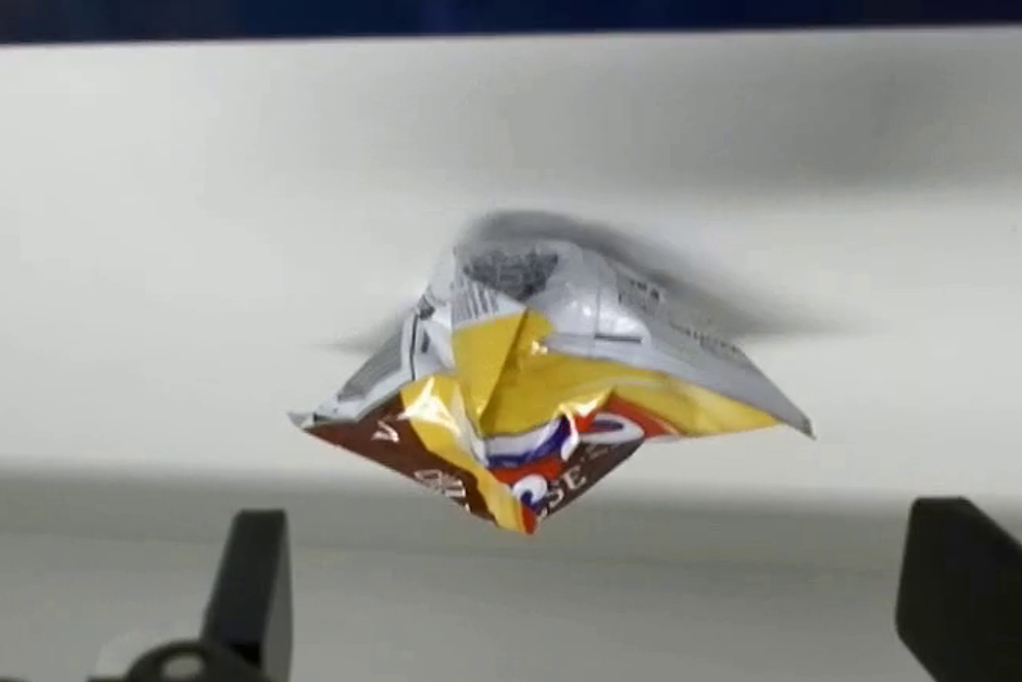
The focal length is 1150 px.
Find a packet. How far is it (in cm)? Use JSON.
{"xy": [553, 358], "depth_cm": 30.1}
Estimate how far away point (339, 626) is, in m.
0.529
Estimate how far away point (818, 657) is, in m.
0.499
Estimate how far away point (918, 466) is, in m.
0.417
